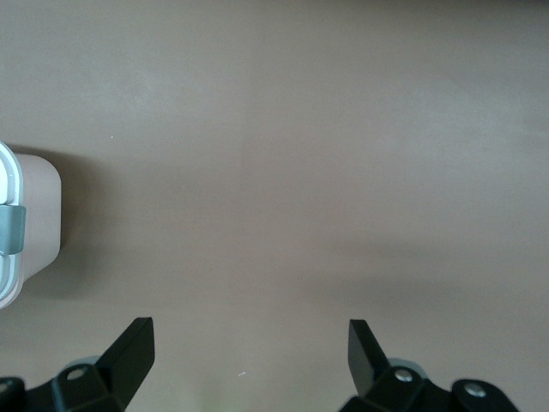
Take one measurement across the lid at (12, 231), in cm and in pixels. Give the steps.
Actual size: about 20.1 cm
Opposite edges: (12, 153), (12, 300)
Size in the image = 300 - 153 = 147 px
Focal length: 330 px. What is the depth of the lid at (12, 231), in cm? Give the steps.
Depth = focal length * actual size / size in the image = 330 * 20.1 / 147 = 45.1 cm
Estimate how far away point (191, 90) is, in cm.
55.4
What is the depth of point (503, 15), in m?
0.546
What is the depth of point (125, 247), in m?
0.593
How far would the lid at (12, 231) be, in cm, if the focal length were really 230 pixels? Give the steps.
Depth = focal length * actual size / size in the image = 230 * 20.1 / 147 = 31.4 cm
